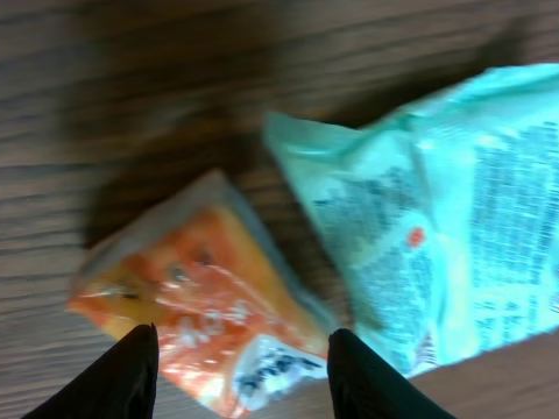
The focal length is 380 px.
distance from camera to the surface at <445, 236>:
11.0 cm.
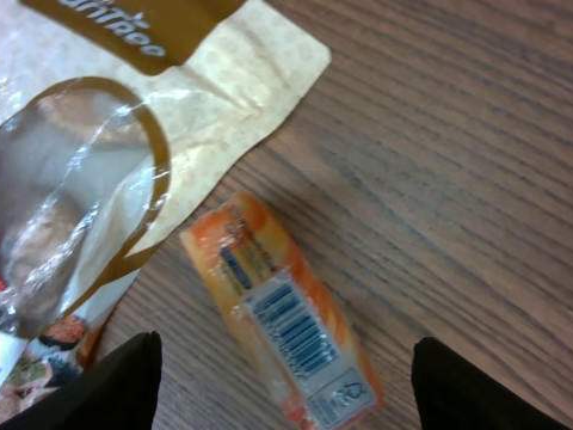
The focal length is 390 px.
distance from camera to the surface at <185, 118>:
14.6 cm.
